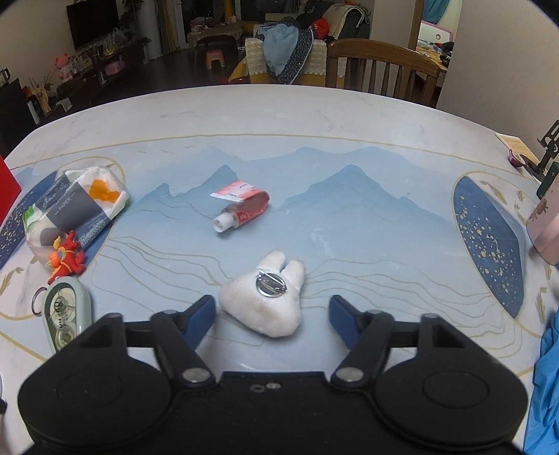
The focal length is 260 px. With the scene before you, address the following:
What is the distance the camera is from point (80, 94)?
1970mm

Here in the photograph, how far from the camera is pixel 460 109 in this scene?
0.640m

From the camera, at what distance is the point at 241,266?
195mm

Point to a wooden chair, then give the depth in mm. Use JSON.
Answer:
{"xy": [382, 51], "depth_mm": 695}

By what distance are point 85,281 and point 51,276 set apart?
0.039m

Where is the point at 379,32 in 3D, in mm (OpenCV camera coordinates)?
(722, -1428, 1267)

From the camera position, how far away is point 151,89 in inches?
91.02

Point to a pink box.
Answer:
[545,224]

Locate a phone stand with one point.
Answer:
[549, 147]

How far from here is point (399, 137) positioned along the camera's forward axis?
12.27 inches

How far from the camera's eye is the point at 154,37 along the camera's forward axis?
3.057m

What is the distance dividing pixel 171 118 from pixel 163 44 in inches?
184.75

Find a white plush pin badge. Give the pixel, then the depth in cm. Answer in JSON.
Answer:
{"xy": [266, 298], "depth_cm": 15.2}

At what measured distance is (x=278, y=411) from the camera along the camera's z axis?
0.151ft

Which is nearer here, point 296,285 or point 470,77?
point 296,285

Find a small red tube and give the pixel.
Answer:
(243, 208)

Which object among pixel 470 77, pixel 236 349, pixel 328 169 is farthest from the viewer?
pixel 470 77

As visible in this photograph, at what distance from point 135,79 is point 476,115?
372.7cm

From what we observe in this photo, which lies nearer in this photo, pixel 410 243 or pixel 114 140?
pixel 410 243

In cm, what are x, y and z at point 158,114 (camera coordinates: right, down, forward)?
(-18.9, -20.3, 35.9)

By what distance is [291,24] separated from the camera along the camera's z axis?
4.684 ft

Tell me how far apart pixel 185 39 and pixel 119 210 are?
195.55 inches
